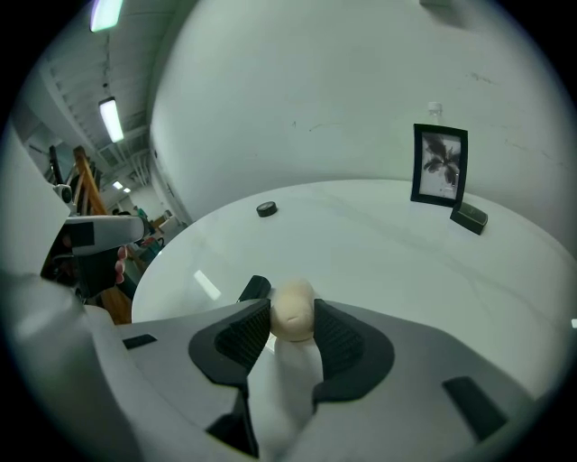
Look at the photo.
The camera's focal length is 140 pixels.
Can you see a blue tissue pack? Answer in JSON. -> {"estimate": false}
